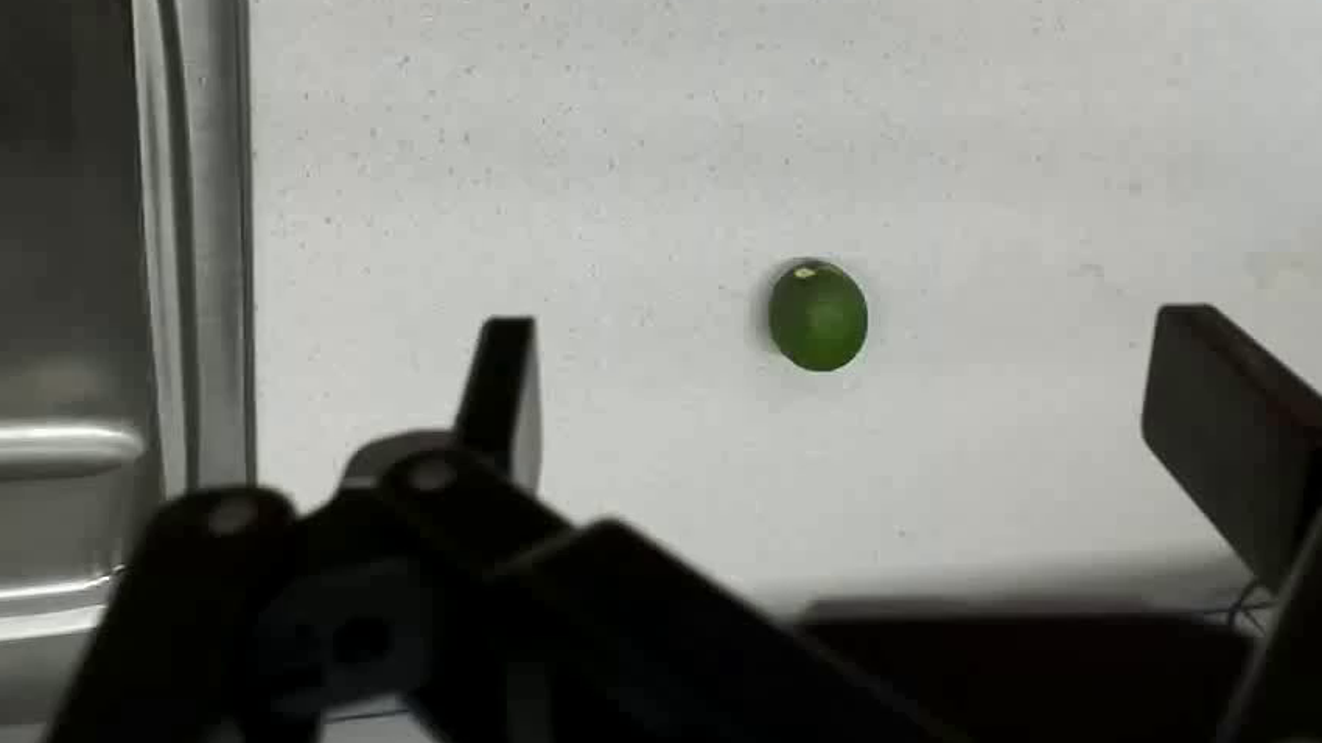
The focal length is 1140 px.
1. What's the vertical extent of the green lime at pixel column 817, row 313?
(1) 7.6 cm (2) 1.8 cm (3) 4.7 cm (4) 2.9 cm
(3) 4.7 cm
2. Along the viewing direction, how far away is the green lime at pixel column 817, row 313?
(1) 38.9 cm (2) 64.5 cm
(2) 64.5 cm
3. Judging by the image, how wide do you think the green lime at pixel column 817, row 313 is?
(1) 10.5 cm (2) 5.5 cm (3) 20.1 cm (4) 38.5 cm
(2) 5.5 cm
